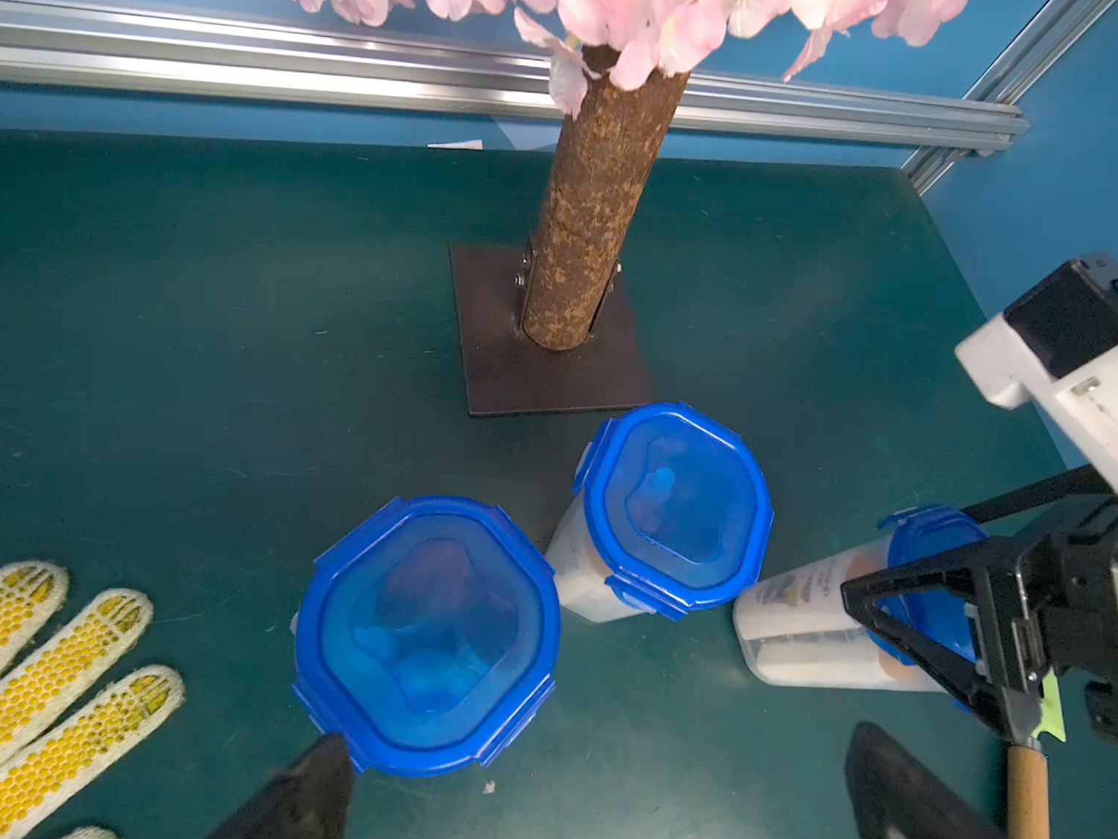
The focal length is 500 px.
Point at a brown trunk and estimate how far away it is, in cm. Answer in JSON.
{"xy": [608, 149], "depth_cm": 23.7}
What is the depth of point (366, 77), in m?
0.33
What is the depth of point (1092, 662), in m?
0.16
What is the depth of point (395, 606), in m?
0.17
